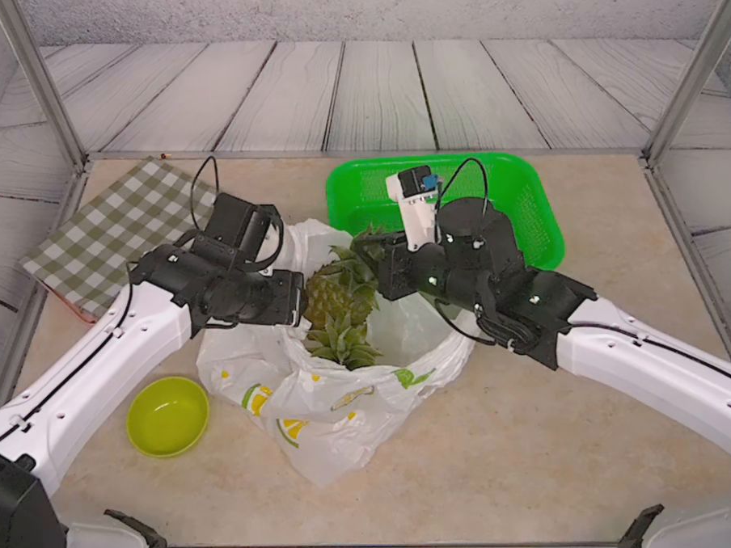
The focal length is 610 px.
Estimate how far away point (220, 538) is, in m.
0.794
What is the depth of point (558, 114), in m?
1.212
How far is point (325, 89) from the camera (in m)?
1.164
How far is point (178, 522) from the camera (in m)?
0.806
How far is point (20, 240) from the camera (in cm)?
107.3
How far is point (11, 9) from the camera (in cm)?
99.9
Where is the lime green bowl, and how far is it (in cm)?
(168, 418), 86.3 cm
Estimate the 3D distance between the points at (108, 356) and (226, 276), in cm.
13.9
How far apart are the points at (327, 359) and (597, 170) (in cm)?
76.6
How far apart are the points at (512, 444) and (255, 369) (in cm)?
38.0
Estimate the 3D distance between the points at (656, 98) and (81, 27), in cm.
107.0
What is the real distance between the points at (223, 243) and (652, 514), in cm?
55.3
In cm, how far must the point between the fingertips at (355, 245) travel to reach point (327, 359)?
14.3
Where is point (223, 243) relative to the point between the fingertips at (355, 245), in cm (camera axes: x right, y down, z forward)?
-14.1, -1.3, -14.4
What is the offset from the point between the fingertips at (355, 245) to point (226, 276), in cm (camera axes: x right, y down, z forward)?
-13.2, 1.7, -17.6
